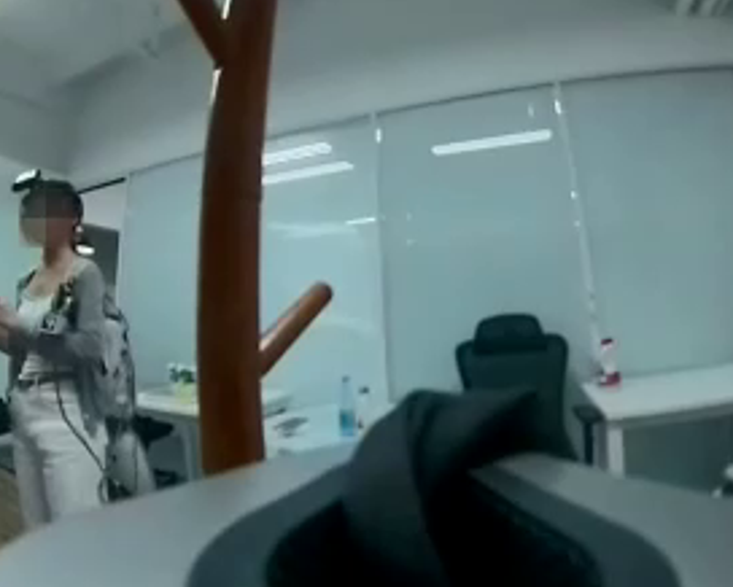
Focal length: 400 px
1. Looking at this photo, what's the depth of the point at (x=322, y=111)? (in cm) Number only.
252.7
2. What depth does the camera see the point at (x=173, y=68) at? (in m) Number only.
3.068
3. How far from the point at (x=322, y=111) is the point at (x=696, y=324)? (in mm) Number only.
2594
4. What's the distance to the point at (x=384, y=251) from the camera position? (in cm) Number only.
235.0
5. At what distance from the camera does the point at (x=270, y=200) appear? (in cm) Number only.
263.8
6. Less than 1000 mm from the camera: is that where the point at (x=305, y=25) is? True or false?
false
